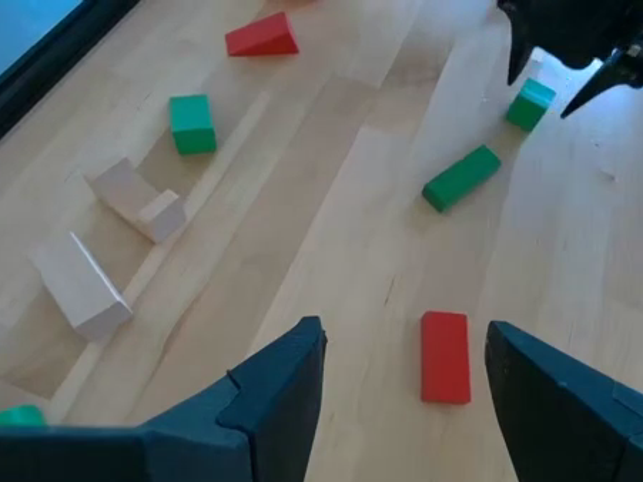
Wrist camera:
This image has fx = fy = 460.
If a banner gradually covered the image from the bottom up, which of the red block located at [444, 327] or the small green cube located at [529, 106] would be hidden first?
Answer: the red block
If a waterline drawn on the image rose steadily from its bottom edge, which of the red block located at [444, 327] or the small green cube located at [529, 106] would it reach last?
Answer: the small green cube
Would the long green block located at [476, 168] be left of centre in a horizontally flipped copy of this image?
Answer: yes
